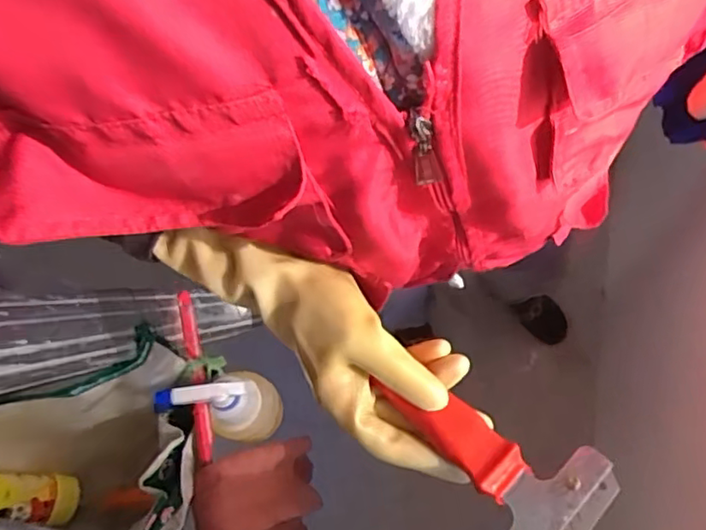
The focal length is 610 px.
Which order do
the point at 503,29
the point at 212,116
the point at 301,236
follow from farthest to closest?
the point at 301,236
the point at 212,116
the point at 503,29

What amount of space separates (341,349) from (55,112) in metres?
0.199

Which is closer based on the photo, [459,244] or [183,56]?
[183,56]

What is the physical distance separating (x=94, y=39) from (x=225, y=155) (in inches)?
2.14

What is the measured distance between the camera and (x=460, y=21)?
7.57 inches

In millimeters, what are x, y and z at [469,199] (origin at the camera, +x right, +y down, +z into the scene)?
(57, -32, 290)

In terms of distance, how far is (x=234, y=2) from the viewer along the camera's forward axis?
193 millimetres

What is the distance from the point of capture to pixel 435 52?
7.85 inches

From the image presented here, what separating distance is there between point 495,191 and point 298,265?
0.154 metres

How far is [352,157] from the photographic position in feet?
0.792

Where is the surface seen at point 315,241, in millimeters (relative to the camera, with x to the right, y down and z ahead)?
(-18, -13, 323)

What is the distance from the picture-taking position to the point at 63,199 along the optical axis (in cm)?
25.6

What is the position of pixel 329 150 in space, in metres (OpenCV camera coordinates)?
(-0.008, -0.045, 0.241)

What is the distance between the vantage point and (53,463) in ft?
2.664

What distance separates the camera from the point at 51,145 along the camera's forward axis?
253 millimetres

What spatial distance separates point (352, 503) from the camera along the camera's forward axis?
1366 mm

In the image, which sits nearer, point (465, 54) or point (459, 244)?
point (465, 54)

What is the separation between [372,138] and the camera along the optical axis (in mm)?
234

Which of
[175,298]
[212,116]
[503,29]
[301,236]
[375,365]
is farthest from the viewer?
[175,298]

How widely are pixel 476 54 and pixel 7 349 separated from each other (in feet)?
1.250

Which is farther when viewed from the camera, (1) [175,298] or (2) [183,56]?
(1) [175,298]

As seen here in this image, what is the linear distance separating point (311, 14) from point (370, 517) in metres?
1.349
